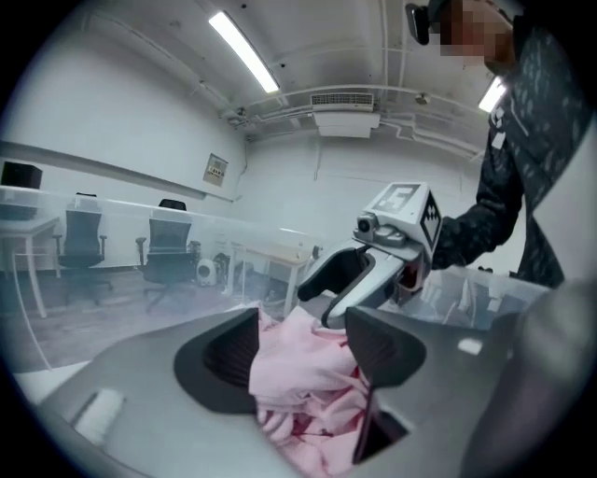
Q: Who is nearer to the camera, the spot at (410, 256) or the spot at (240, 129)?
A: The spot at (410, 256) is nearer.
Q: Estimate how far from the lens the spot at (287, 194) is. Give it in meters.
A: About 2.54 metres from the camera.
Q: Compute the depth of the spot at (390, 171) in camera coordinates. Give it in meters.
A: Close to 1.99 metres.
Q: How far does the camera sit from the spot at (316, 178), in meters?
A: The camera is 2.38 metres from the spot at (316, 178).
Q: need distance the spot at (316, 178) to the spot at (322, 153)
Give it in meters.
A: approx 0.53 metres
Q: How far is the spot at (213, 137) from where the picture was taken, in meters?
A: 2.05 metres, roughly.
